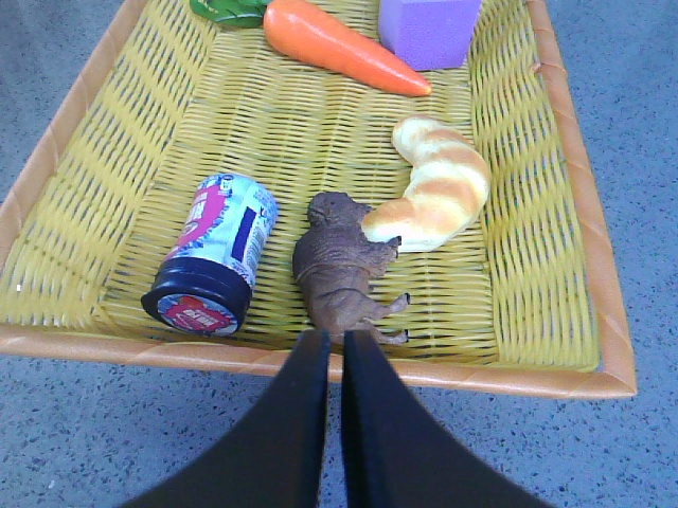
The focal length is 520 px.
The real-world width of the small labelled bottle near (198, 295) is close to 4 cm.
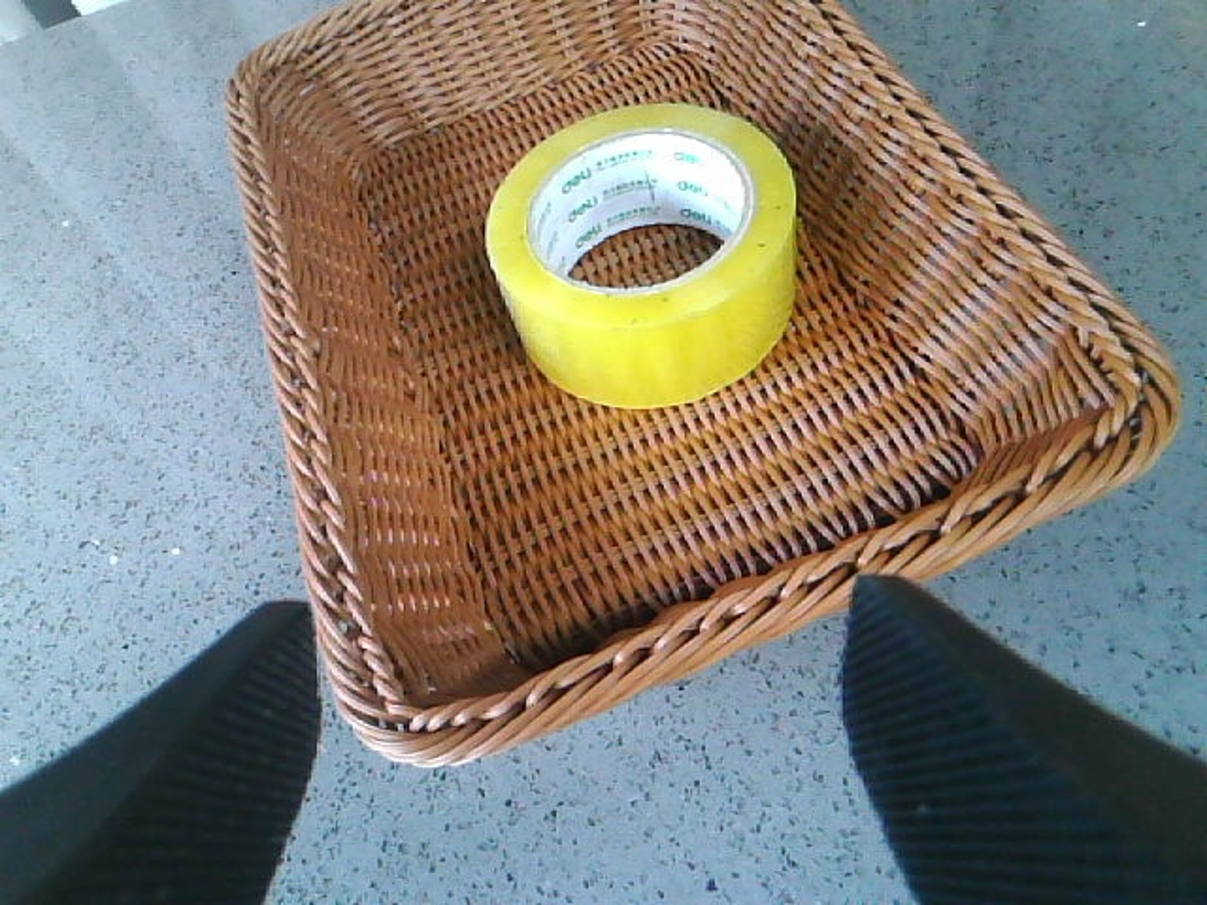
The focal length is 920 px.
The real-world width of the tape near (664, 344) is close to 11 cm.
